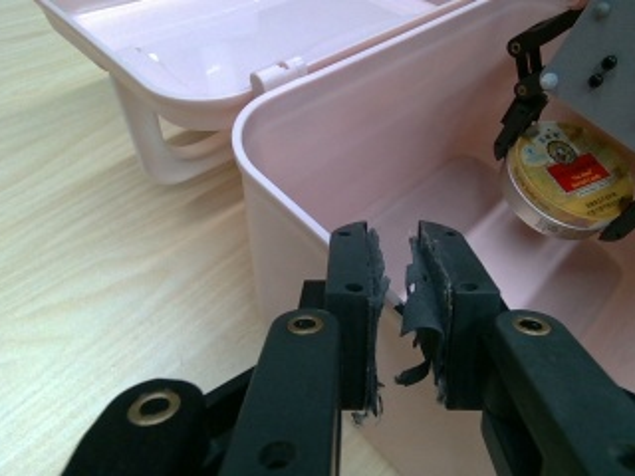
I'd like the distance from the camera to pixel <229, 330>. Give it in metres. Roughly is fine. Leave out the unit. 0.23
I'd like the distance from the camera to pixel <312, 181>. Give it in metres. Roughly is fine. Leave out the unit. 0.20
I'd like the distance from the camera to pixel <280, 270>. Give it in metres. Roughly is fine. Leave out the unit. 0.16
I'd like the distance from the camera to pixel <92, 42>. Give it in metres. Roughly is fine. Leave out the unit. 0.20
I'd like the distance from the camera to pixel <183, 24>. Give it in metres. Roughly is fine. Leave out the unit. 0.24
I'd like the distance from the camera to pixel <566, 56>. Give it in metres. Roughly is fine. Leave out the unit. 0.18
